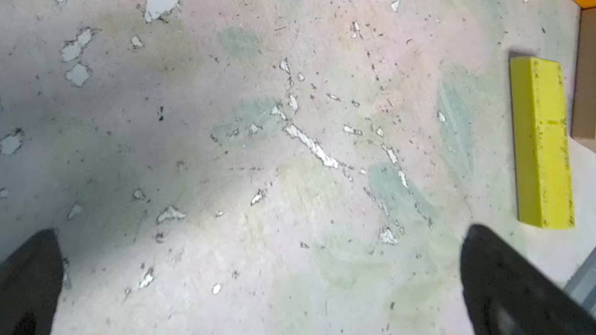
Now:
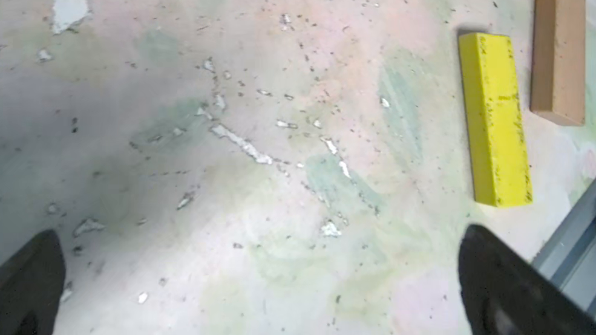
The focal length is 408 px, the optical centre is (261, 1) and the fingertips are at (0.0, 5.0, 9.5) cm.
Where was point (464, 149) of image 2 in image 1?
[510, 169]
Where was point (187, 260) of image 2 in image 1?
[258, 255]
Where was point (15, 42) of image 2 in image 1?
[110, 27]
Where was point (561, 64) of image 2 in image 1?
out of view
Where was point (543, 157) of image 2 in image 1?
[580, 183]
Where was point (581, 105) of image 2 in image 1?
out of view
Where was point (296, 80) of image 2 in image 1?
[363, 87]
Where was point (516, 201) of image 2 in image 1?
[560, 224]
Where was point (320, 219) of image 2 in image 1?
[379, 226]
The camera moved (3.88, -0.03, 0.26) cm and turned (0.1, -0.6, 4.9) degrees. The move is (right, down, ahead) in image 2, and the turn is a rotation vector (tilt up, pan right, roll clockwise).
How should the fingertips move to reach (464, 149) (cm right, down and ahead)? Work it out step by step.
Same point in image 1: (510, 169)
Lens distortion: small
With the camera's turn undone = (510, 169) rotated by (-0.1, 0.6, -4.9) degrees = (530, 149)
Parallax in x = 530 - 464 = 66 px
Pixels from centre = 530 - 261 = 269 px
Depth = (focal length · move right - pixels from centre · move ahead) / parallax = (408 · 3.88 - 269 · 0.26) / 66 = (1583.04 - 69.94) / 66 = 1513.1 / 66 = 22.9 cm
Right of the camera ≈ 11.5 cm
Down from the camera ≈ 7.8 cm
From the fingertips = (right, down, depth) - fingertips = (11.5, 7.8, 22.9) - (0.0, 5.0, 9.5) = (11.5, 2.8, 13.4) cm
If I closed now, would that point be between the fingertips? no
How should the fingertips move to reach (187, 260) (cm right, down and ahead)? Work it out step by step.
Same point in image 1: (258, 255)
Lens distortion: small
With the camera's turn undone = (258, 255) rotated by (-0.1, 0.6, -4.9) degrees = (284, 255)
Parallax in x = 284 - 187 = 97 px
Pixels from centre = 284 - 261 = 23 px
Depth = (focal length · move right - pixels from centre · move ahead) / parallax = (408 · 3.88 - 23 · 0.26) / 97 = (1583.04 - 5.98) / 97 = 1577.06 / 97 = 16.3 cm
Right of the camera ≈ -2.9 cm
Down from the camera ≈ 9.7 cm
From the fingertips = (right, down, depth) - fingertips = (-2.9, 9.7, 16.3) - (0.0, 5.0, 9.5) = (-2.9, 4.7, 6.8) cm
If I closed now, would that point be between the fingertips? no
